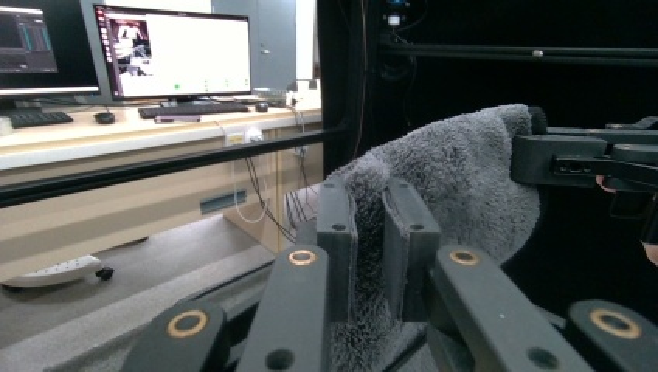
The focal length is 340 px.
1. Can you tell how far the towel at (450, 179) is from the camera in m?
About 0.14 m.
2. Give me the range from the camera to point (218, 50). Measure in m.
About 1.52 m.
3. From the camera's point of view, is point (582, 67) or point (149, 30) farther away?
Point (149, 30).
4. Please tell me the depth of point (332, 61) as seen from the camera. Measure in m.
About 1.28 m.
5. Of point (287, 95) and point (216, 45), which has the smaller depth?
Point (216, 45).
6. What's the depth to point (75, 262) in m?
About 1.44 m.
